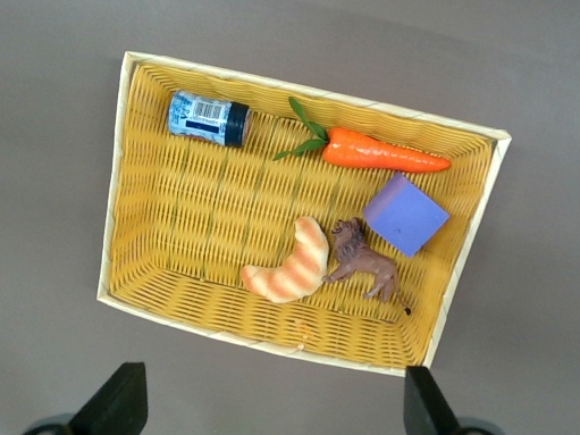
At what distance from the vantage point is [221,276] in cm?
54.8

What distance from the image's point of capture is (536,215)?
49.2cm

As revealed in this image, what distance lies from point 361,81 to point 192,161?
21.1 centimetres

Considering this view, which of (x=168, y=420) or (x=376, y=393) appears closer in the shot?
(x=376, y=393)

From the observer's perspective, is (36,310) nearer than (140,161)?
No

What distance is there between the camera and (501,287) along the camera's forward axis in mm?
519

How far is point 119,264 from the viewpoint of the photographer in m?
0.507

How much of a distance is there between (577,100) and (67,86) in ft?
1.849

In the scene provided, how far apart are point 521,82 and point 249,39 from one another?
0.972ft

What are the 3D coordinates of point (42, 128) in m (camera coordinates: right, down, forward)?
(-0.287, -0.103, 0.519)

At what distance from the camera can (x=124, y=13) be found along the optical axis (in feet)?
1.564

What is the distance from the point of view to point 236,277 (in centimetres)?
54.7

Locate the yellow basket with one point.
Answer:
(238, 329)

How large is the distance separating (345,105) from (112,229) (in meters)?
0.279

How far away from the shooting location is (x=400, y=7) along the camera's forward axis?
449mm

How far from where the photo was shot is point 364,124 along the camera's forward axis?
45.4 cm

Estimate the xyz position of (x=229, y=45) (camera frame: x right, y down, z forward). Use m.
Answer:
(-0.065, -0.185, 0.475)

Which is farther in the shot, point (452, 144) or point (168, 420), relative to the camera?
point (168, 420)
